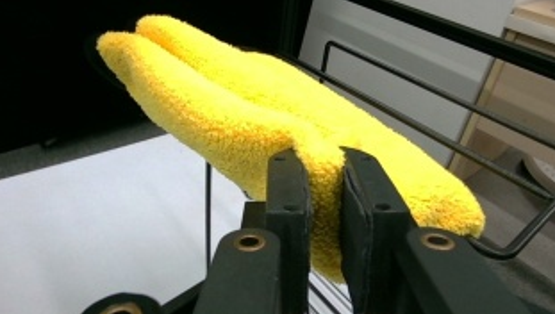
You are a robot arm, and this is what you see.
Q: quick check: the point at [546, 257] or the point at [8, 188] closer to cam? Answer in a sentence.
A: Between the point at [546, 257] and the point at [8, 188], the one more in the foreground is the point at [8, 188].
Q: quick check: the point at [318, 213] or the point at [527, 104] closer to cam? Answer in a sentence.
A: Between the point at [318, 213] and the point at [527, 104], the one more in the foreground is the point at [318, 213].
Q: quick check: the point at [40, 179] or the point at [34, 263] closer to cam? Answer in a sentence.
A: Between the point at [40, 179] and the point at [34, 263], the one more in the foreground is the point at [34, 263].
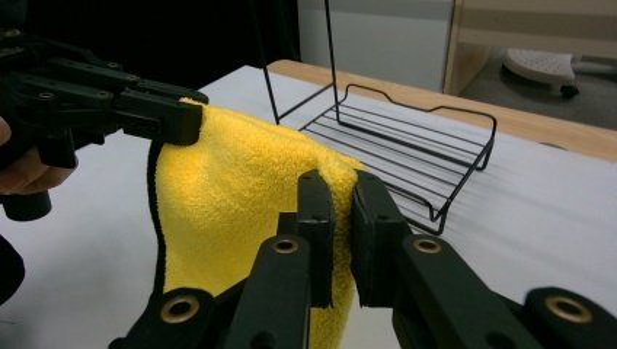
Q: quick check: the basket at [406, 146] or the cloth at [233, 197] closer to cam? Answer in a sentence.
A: Between the basket at [406, 146] and the cloth at [233, 197], the one more in the foreground is the cloth.
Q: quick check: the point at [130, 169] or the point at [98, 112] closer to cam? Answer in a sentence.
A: Between the point at [130, 169] and the point at [98, 112], the one more in the foreground is the point at [98, 112].
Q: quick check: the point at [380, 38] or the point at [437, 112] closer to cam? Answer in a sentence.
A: Between the point at [380, 38] and the point at [437, 112], the one more in the foreground is the point at [437, 112].
